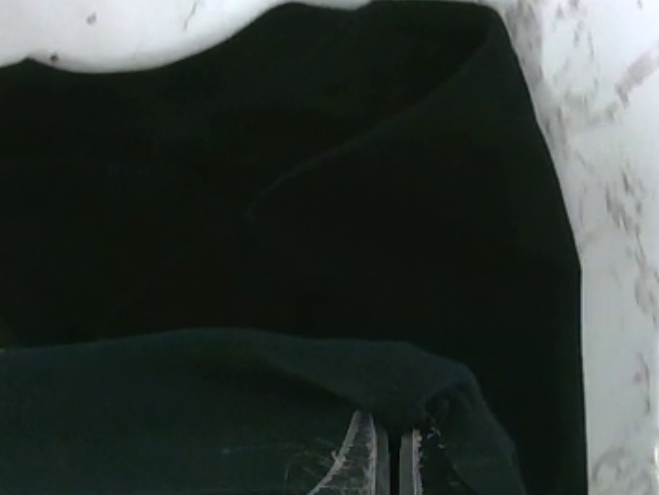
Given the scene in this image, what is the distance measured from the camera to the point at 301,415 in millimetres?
175

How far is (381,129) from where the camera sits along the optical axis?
0.800 ft

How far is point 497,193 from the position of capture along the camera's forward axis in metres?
0.237

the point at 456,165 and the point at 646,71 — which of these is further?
the point at 456,165

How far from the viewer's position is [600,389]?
251mm

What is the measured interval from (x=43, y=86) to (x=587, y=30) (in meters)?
0.195

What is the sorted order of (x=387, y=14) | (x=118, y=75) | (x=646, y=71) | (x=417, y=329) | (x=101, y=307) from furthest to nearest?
(x=101, y=307), (x=118, y=75), (x=417, y=329), (x=387, y=14), (x=646, y=71)

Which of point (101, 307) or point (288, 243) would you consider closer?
point (288, 243)

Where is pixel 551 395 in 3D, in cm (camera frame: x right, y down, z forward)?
(7.9, 5.2, 24.9)

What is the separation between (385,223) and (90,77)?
0.122 m

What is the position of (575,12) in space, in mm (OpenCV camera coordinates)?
(74, -70, 218)

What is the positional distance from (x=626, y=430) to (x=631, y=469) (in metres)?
0.017

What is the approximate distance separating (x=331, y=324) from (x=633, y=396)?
112 mm

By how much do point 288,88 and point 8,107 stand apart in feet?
0.375

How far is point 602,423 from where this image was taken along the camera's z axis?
254mm

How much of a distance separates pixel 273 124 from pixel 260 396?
0.113 metres

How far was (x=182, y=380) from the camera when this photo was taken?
0.617 ft

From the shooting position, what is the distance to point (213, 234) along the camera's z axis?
28.0cm

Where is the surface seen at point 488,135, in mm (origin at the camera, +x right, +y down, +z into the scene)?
(51, -35, 233)

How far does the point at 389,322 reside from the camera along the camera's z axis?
26.0cm

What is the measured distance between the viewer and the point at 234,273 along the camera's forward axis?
279 millimetres

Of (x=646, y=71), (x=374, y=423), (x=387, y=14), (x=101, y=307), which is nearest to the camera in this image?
(x=374, y=423)

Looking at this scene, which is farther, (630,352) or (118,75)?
(118,75)
